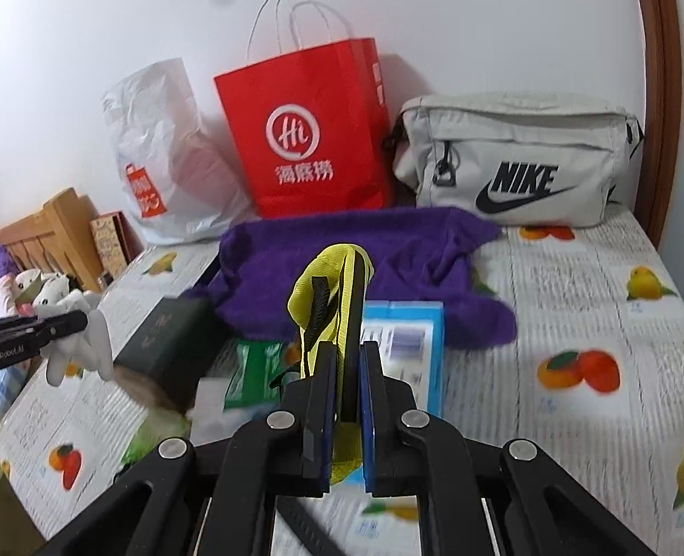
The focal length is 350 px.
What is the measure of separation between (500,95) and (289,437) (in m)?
0.503

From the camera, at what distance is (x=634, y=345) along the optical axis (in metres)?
0.249

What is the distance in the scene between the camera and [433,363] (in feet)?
0.793

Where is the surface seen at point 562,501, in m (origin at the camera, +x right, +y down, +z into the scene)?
(0.041, 0.043, 0.046)

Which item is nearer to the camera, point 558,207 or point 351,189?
point 558,207

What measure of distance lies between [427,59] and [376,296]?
394 millimetres

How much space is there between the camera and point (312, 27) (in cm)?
47.1

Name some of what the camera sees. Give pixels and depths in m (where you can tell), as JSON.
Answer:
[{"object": "dark box", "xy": [170, 347], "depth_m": 0.308}, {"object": "small yellow pouch", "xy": [332, 307]}]

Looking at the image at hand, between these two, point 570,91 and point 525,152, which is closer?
point 525,152

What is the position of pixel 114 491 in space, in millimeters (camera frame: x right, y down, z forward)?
(-44, 42, 47)

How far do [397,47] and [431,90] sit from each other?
0.092 m

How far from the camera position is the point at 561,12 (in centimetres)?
34.2

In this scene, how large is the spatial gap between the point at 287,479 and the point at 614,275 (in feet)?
1.432

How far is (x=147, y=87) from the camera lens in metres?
0.418

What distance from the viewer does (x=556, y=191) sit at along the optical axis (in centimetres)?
38.8

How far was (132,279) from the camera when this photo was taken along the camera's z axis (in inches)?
21.92

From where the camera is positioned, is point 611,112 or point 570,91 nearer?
point 611,112

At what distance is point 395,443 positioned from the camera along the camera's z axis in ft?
0.234
